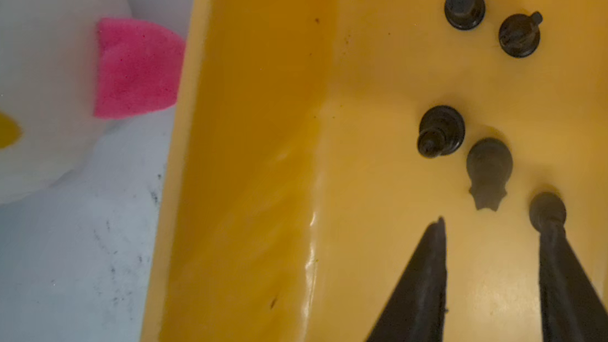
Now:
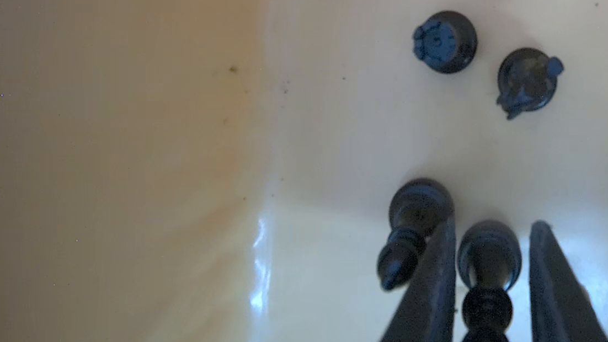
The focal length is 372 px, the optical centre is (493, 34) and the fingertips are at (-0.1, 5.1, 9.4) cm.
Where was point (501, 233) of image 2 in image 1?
[496, 143]
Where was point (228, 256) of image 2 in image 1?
[299, 153]
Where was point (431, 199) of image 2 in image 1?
[451, 115]
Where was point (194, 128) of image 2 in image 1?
[292, 55]
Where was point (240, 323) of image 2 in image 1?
[303, 204]
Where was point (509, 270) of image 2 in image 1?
[503, 164]
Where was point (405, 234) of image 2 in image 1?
[438, 128]
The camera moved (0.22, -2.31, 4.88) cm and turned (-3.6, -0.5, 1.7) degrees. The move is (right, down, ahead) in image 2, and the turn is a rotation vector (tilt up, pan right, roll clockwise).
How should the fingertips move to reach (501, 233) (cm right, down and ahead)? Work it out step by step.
Same point in image 1: (496, 143)
Lens distortion: small
Without the rotation = (496, 143) rotated by (3.6, 0.5, -1.7) degrees = (502, 118)
Disparity in y = 118 - 233 = -115 px
Pixels from centre = 118 - 34 = 84 px
Depth = (focal length * move down - pixels from centre * move ahead) / disparity = (372 * (-2.31) - 84 * 4.88) / (-115) = (-859.32 - 409.92) / (-115) = -1269.24 / (-115) = 11.0 cm
Right of the camera: about 0.2 cm
Down from the camera: about 5.5 cm
From the fingertips = (right, down, depth) - fingertips = (0.2, 5.5, 11.0) - (-0.1, 5.1, 9.4) = (0.3, 0.4, 1.6) cm
Between the fingers? maybe
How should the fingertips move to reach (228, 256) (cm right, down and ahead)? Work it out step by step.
Same point in image 1: (299, 153)
Lens distortion: small
Without the rotation = (299, 153) rotated by (3.6, 0.5, -1.7) degrees = (310, 133)
Disparity in y = 133 - 256 = -123 px
Pixels from centre = 133 - 34 = 99 px
Depth = (focal length * move down - pixels from centre * move ahead) / disparity = (372 * (-2.31) - 99 * 4.88) / (-123) = (-859.32 - 483.12) / (-123) = -1342.44 / (-123) = 10.9 cm
Right of the camera: about -7.8 cm
Down from the camera: about 6.1 cm
From the fingertips = (right, down, depth) - fingertips = (-7.8, 6.1, 10.9) - (-0.1, 5.1, 9.4) = (-7.7, 1.0, 1.5) cm
Between the fingers? no
